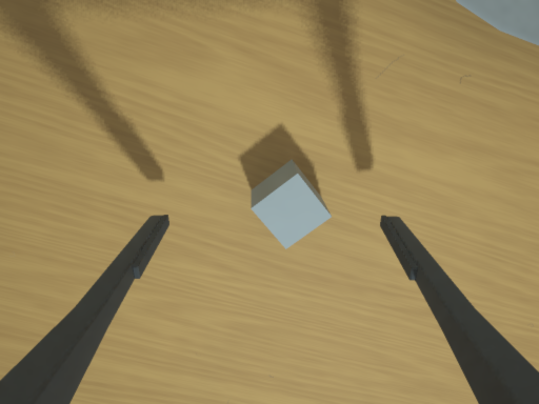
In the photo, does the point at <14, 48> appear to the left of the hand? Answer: Yes
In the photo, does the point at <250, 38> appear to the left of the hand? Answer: Yes
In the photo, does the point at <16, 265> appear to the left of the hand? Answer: Yes
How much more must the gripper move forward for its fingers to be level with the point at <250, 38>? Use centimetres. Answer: The point at <250, 38> is 2.9 cm ahead.
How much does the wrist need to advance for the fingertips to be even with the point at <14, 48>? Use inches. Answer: About 0.9 in along the axis.
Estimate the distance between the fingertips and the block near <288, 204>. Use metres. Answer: Roughly 0.010 m.
